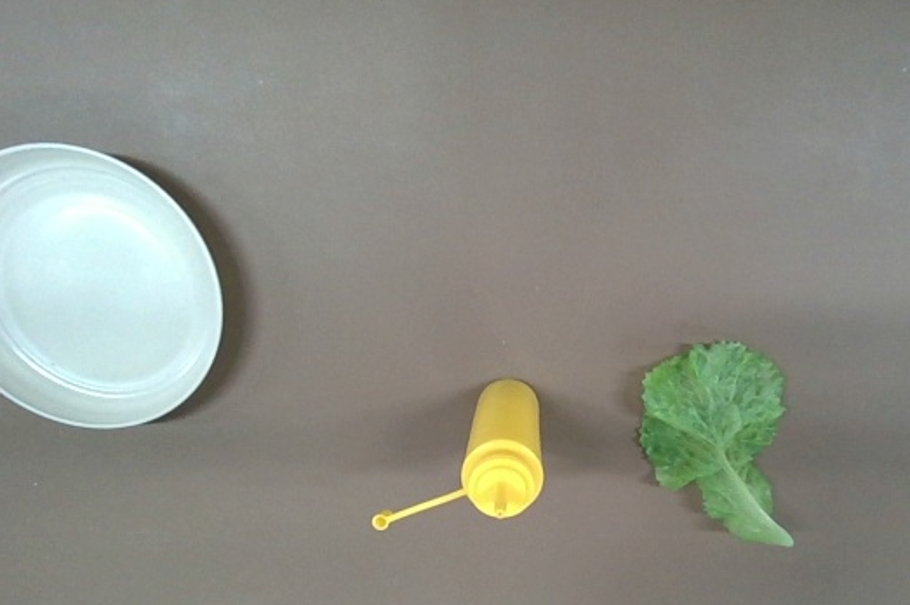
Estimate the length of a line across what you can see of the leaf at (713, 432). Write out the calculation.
True size ≈ 13.4 cm
Edges: (709, 347), (718, 519)
Size in pixels = √((718 - 709)² + (519 - 347)²) = 172 px
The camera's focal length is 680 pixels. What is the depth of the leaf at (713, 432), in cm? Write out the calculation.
Distance = focal length · true size / size in pixels = 680 · 13.4 / 172 = 53.0 cm
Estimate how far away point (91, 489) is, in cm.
53.9
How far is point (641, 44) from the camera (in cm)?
45.0
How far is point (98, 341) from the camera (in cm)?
50.0
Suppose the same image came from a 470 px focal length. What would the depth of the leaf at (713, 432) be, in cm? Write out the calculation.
Distance = focal length · true size / size in pixels = 470 · 13.4 / 172 = 36.6 cm
